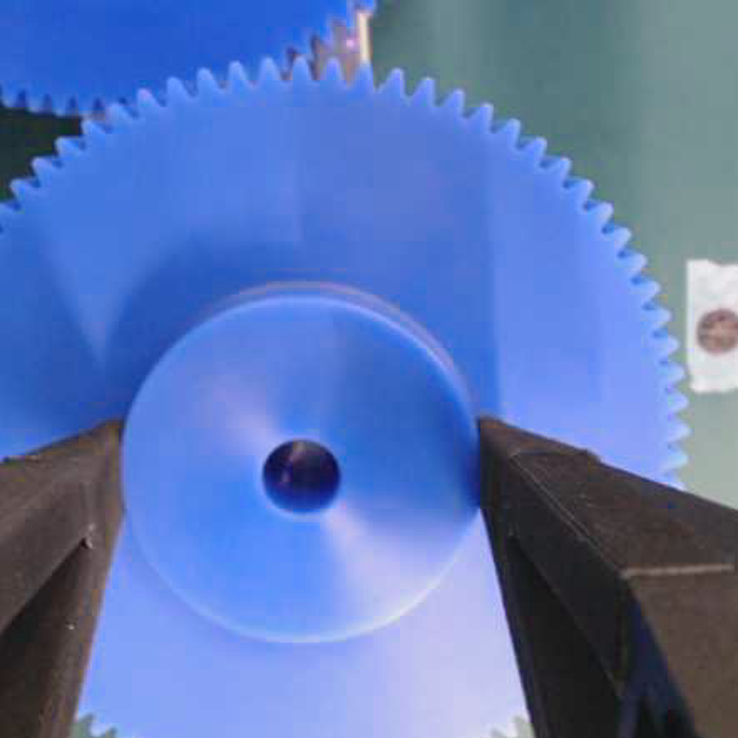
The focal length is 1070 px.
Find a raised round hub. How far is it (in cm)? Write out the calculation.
Pixel: (302, 479)
Edges: (300, 285), (300, 640)
Size in the image = 640 - 285 = 355 px
Physical size ≈ 5.0 cm
Depth = focal length × physical size / size in the image = 1070 × 5.0 / 355 = 15.1 cm
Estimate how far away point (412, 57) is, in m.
0.24
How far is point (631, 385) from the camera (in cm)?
15.7
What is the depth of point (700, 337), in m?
0.26
